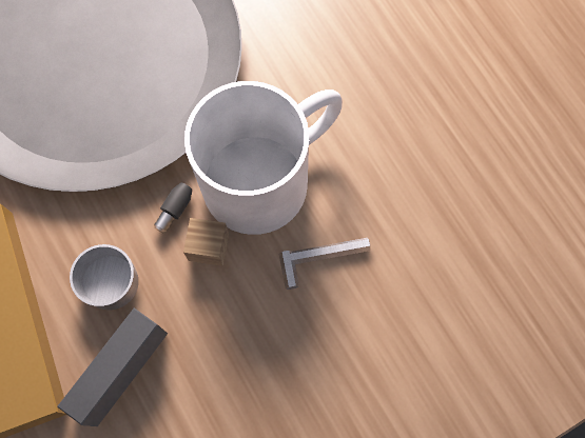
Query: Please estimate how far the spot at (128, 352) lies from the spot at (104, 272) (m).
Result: 0.072 meters
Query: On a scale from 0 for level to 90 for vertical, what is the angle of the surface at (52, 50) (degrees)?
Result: 0 deg
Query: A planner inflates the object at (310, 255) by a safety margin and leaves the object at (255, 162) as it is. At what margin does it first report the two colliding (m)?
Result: 0.018 meters
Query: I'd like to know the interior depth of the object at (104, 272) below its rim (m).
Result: 0.019 meters
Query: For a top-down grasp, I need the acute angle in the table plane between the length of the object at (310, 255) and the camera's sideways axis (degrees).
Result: 11 deg
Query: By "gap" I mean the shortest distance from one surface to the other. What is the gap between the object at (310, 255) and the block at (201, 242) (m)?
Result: 0.038 meters
